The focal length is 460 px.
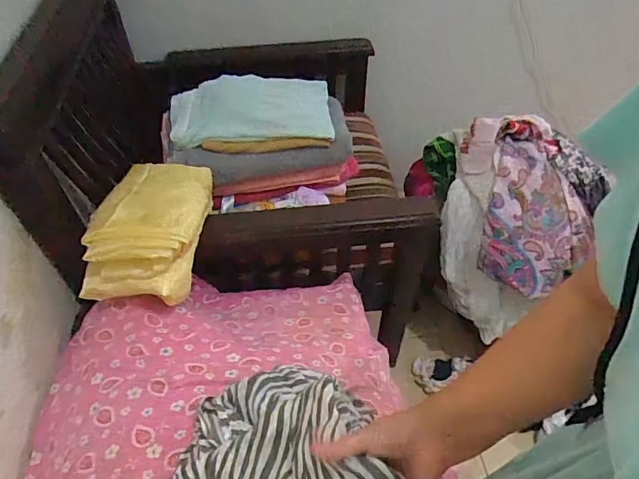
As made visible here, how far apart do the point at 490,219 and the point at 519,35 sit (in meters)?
0.565

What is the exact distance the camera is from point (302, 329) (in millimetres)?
757

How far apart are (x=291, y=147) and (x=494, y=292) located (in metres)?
0.530

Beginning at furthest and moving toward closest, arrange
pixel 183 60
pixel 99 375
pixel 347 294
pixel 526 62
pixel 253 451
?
1. pixel 526 62
2. pixel 183 60
3. pixel 347 294
4. pixel 99 375
5. pixel 253 451

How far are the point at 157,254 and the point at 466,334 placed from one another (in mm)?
857

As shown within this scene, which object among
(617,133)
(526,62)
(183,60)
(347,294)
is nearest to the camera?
(617,133)

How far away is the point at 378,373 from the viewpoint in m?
0.698

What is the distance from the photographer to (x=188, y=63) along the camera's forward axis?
111.3 centimetres

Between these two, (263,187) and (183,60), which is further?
(183,60)

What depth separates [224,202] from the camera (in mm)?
922

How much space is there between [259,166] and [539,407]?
2.103 ft

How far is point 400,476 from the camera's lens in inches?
15.75

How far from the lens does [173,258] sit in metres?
0.665

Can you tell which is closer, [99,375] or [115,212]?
[99,375]

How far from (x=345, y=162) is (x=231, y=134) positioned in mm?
221

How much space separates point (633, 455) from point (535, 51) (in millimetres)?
1249

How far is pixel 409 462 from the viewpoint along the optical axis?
1.326 ft

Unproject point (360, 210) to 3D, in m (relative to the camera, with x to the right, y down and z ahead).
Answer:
(0.069, -0.048, 0.770)

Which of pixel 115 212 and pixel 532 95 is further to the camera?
pixel 532 95

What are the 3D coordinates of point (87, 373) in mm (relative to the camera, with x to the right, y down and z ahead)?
(-320, 185, 637)

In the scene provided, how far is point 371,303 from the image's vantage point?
1006 mm

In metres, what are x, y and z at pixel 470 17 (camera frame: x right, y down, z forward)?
(0.327, -0.483, 1.004)

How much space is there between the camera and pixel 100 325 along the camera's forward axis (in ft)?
2.337
